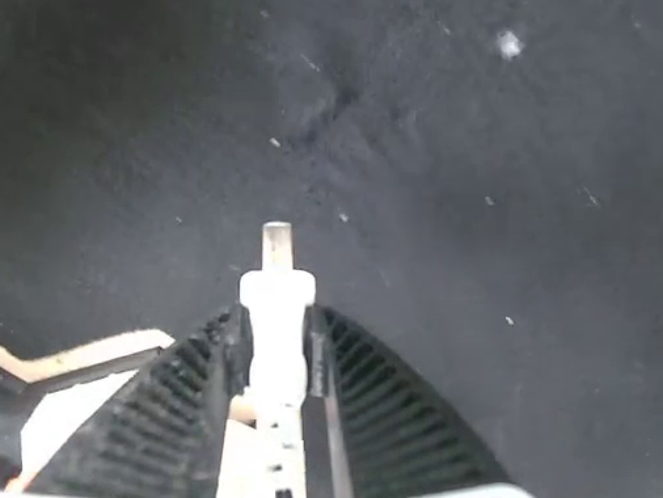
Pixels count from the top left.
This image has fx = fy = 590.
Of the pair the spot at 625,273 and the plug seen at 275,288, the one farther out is the spot at 625,273.
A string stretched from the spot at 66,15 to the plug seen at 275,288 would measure 10.4cm.
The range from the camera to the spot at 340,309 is 21.3cm.
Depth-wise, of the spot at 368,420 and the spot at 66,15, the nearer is the spot at 368,420.
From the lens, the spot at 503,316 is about 21.0cm away.
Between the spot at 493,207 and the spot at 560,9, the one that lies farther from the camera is the spot at 493,207.
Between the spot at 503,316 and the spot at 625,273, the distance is 4.2cm.
